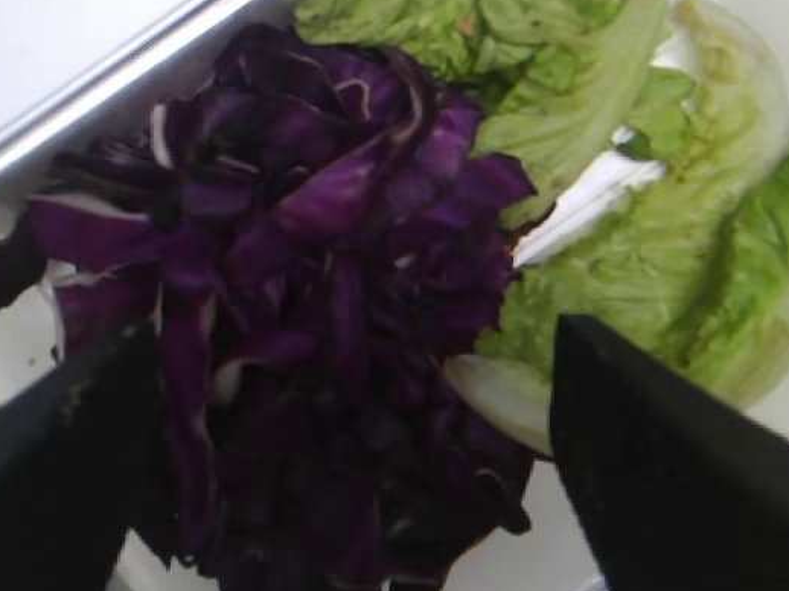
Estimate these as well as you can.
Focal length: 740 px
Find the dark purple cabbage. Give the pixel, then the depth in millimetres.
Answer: (x=334, y=325), 162 millimetres
